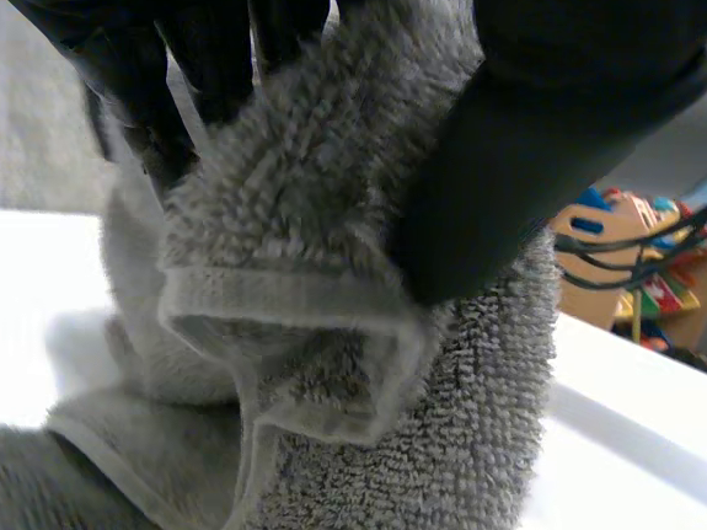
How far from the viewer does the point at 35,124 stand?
2.028 feet

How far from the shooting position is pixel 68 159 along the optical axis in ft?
2.136

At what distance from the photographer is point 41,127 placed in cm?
62.3

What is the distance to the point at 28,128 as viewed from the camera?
616 mm

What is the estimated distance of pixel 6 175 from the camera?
617mm

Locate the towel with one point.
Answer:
(325, 265)

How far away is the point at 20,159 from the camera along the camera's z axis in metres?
0.620

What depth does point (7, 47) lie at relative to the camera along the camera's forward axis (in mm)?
582
